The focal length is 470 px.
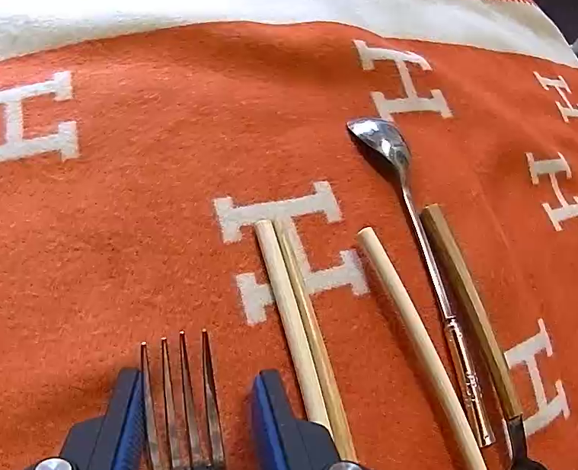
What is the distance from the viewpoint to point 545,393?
167 mm

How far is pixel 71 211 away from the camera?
0.448 feet

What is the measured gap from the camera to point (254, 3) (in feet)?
0.71

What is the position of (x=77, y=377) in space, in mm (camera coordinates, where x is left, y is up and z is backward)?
(58, -39, -115)

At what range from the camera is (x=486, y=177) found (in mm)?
211

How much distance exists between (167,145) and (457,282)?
0.12m

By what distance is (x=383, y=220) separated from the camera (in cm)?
17.6

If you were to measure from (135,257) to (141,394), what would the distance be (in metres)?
0.05

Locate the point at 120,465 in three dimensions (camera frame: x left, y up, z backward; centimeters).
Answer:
(3.0, -4.4, -7.6)

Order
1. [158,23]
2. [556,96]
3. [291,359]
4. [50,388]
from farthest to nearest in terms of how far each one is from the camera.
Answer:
[556,96]
[158,23]
[291,359]
[50,388]

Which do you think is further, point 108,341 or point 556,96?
point 556,96

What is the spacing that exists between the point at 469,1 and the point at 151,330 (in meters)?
0.34

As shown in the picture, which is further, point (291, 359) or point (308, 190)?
point (308, 190)

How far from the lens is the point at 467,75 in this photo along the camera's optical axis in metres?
0.25

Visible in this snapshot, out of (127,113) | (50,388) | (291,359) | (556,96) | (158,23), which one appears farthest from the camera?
(556,96)

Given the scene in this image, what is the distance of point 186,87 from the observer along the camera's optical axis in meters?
0.17

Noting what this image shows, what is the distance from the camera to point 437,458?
5.51 inches

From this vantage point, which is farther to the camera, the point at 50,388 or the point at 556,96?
the point at 556,96

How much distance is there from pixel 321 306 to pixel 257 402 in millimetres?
46

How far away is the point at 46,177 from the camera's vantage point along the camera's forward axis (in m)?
0.14

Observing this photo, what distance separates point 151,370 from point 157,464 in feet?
0.09

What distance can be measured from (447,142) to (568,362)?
115mm

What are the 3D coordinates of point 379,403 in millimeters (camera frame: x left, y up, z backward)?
(-31, -53, -142)
